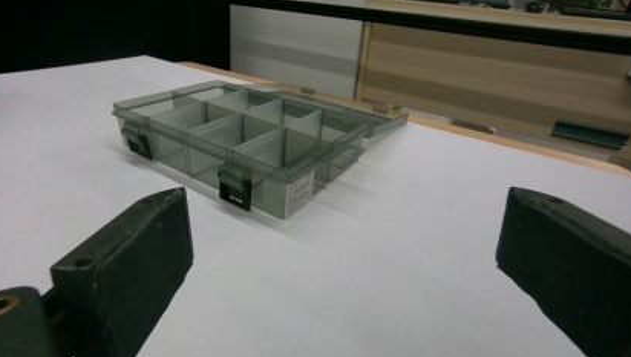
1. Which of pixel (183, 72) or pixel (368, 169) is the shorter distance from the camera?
pixel (368, 169)
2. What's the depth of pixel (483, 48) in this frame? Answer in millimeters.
1240mm
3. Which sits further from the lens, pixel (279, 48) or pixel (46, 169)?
pixel (279, 48)
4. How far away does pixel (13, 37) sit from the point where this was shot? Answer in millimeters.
875mm
